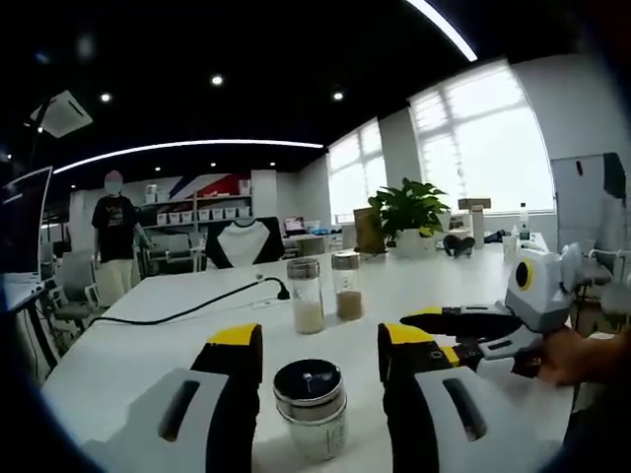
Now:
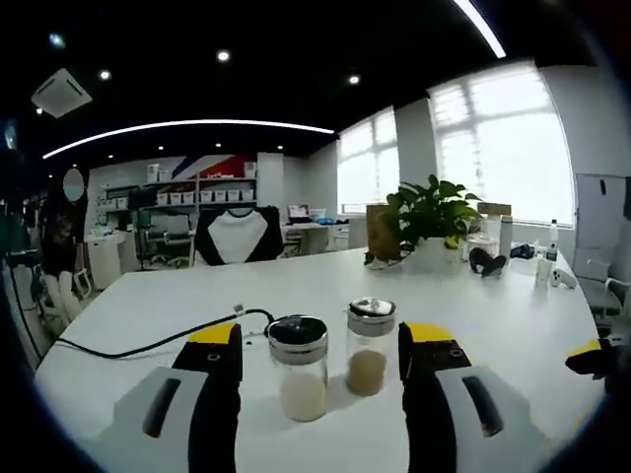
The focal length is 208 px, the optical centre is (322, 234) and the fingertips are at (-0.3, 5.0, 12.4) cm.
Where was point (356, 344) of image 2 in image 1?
[340, 286]
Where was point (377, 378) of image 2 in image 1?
[357, 306]
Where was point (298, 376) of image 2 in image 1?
[303, 303]
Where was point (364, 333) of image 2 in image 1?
[343, 268]
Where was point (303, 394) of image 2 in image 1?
[306, 312]
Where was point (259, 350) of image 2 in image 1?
[275, 306]
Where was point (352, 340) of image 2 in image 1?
[337, 281]
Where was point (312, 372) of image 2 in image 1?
[312, 300]
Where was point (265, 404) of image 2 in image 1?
[280, 330]
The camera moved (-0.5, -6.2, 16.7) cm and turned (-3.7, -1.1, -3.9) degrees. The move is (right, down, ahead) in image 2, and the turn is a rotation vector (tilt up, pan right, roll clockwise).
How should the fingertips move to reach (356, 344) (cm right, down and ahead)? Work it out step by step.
Same point in image 1: (340, 286)
Lens distortion: too large to triangulate
Depth by eye ~ 19.7 cm
Right of the camera ~ 3.6 cm
Down from the camera ~ 11.7 cm
Offset = (right, down, depth) - fingertips = (3.6, 11.7, 19.7) - (-0.3, 5.0, 12.4) = (3.9, 6.7, 7.3) cm
If I closed now, would that point be between the fingertips? no
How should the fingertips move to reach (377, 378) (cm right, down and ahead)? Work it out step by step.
Same point in image 1: (357, 306)
Lens distortion: too large to triangulate
Depth by eye ~ 20.1 cm
Right of the camera ~ 6.7 cm
Down from the camera ~ 17.6 cm
Offset = (right, down, depth) - fingertips = (6.7, 17.6, 20.1) - (-0.3, 5.0, 12.4) = (7.0, 12.6, 7.7) cm
If I closed now, would that point be between the fingertips? no
